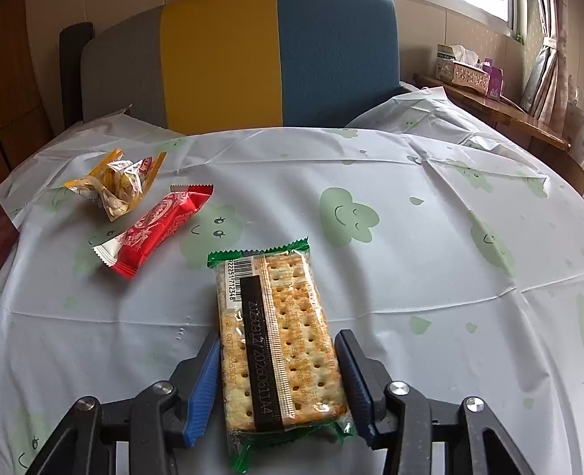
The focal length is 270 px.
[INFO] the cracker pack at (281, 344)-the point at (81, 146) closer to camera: cracker pack at (281, 344)
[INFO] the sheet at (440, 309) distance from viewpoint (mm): 132
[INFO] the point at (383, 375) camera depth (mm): 82
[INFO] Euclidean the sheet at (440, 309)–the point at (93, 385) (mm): 193
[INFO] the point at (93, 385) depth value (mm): 94
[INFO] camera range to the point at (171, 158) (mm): 270
